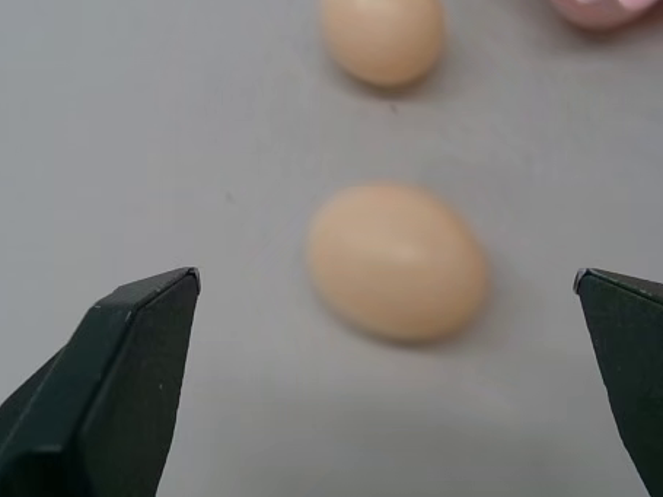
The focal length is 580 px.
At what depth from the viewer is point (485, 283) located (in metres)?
0.15

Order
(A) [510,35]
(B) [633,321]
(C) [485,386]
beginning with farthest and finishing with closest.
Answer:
(A) [510,35] > (C) [485,386] > (B) [633,321]

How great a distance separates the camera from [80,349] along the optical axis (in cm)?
7.0

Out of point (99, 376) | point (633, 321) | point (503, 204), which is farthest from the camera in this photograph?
point (503, 204)

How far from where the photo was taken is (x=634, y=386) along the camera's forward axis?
85 millimetres

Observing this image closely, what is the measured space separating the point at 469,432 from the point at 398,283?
0.04 meters

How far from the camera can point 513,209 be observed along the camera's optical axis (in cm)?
17.2

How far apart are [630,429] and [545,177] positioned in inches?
4.14

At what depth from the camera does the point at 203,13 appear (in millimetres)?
245

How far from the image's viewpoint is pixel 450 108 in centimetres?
19.7

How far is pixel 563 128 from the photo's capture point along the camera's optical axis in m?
0.19

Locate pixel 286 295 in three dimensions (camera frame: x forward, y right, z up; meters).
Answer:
(0.165, -0.013, -0.013)

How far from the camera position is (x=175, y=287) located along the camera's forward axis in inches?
3.59

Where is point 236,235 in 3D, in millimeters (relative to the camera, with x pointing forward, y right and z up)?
(181, -30, 4)

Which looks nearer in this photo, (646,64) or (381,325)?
(381,325)

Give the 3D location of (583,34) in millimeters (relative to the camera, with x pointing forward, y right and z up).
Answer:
(207, 91, 78)

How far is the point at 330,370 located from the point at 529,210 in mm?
77

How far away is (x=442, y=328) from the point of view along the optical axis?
145mm

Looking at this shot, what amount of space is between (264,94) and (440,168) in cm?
7.4

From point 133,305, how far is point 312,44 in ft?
0.56

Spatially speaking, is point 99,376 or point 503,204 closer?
point 99,376

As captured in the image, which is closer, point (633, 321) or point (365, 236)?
point (633, 321)

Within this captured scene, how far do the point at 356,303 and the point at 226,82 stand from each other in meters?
0.12
